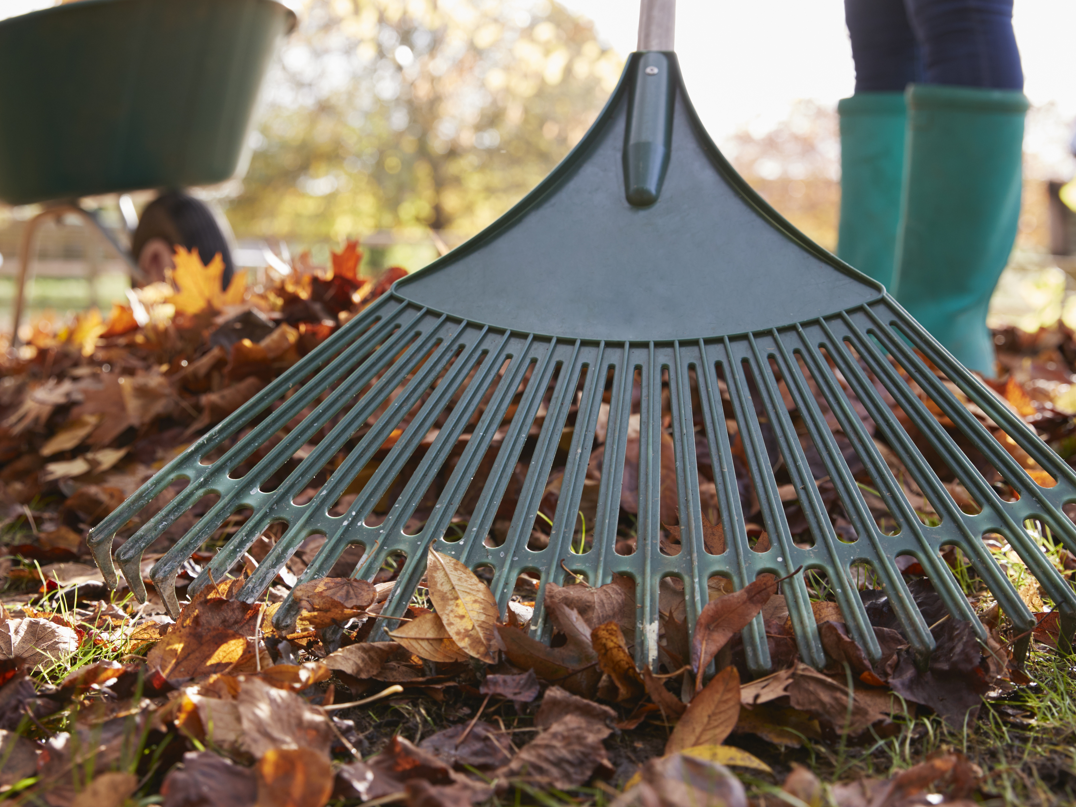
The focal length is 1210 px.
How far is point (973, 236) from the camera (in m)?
1.139
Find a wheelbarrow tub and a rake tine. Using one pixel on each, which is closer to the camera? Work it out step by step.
Wheelbarrow tub: at (78, 102), depth ≈ 173.3 cm
Rake tine: at (969, 477), depth ≈ 74.3 cm
Depths: 74.3 < 173.3
Closer: rake tine
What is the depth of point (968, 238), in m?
1.140
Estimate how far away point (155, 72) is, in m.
1.738
